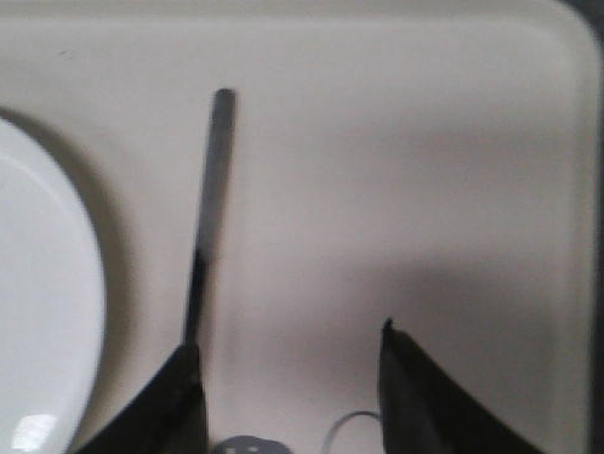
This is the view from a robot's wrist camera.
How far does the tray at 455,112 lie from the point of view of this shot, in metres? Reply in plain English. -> Seen from the camera, the tray at 455,112 lies at a depth of 0.235 metres.
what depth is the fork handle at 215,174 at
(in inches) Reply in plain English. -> The distance between the lens and the fork handle at 215,174 is 9.5 inches.
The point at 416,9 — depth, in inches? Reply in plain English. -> The camera sees the point at 416,9 at a depth of 9.2 inches.
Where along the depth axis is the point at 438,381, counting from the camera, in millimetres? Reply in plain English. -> The point at 438,381 is at a depth of 94 millimetres.
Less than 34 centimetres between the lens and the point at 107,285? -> yes
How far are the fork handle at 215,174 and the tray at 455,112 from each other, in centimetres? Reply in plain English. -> From the fork handle at 215,174 to the tray at 455,112 it is 9.8 centimetres.
